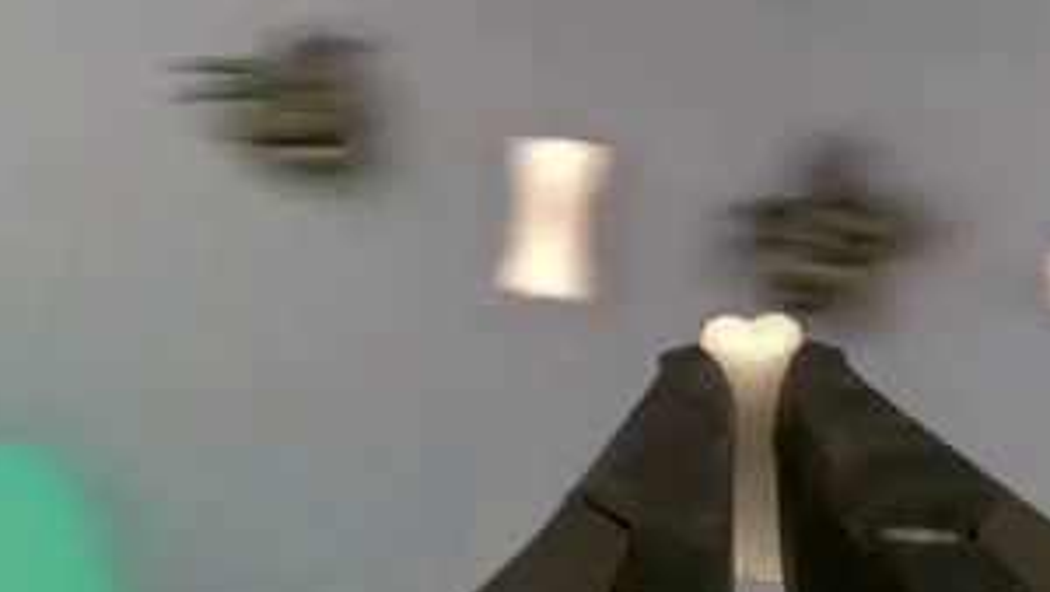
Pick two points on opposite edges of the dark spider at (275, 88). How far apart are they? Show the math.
Physical span ≈ 2.0 cm
Endpoints: (274, 44), (279, 170)
Apparent span = √((279 - 274)² + (170 - 44)²) = 126 px
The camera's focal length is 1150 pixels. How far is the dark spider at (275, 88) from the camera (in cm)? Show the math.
Depth = focal length × physical span / apparent span = 1150 × 2.0 / 126 = 18.3 cm
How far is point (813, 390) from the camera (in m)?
0.096
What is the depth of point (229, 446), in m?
0.192
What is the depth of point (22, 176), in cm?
19.6
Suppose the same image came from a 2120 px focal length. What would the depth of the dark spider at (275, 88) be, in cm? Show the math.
Depth = focal length × physical span / apparent span = 2120 × 2.0 / 126 = 33.7 cm
